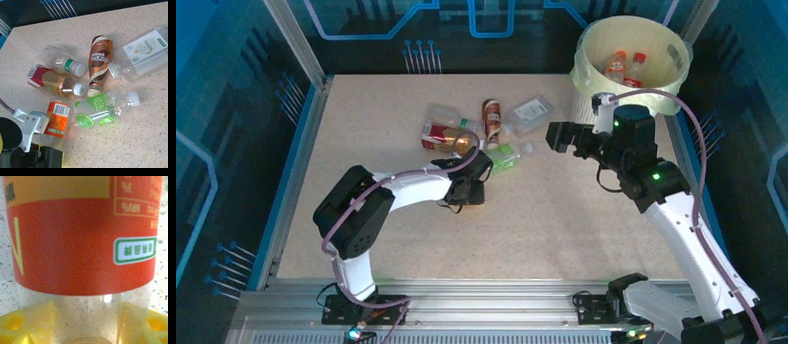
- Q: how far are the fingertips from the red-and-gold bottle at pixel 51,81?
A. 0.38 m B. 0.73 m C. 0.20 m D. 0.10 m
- A. 0.38 m
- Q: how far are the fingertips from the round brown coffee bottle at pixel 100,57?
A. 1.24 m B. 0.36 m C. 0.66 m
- B. 0.36 m
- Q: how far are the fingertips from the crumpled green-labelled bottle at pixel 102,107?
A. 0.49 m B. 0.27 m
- B. 0.27 m
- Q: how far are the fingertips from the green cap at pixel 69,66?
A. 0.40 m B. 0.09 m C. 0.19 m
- A. 0.40 m
